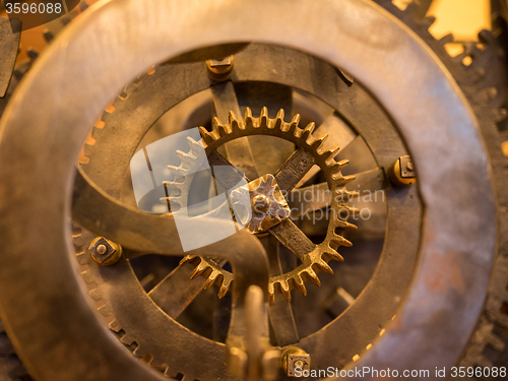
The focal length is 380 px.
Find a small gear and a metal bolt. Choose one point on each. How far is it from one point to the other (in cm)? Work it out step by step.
Small gear: at (332, 179), depth ≈ 19.4 cm
Metal bolt: at (105, 251), depth ≈ 20.3 cm
Offset across the image ≈ 12.7 cm
Depth offset = 20.3 − 19.4 = 0.9 cm
Straight-line distance = √(offset across the image² + depth offset²) = √(12.7² + 0.9²) = 12.7 cm
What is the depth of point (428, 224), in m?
0.135
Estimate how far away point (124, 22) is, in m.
0.130
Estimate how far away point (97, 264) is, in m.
0.209
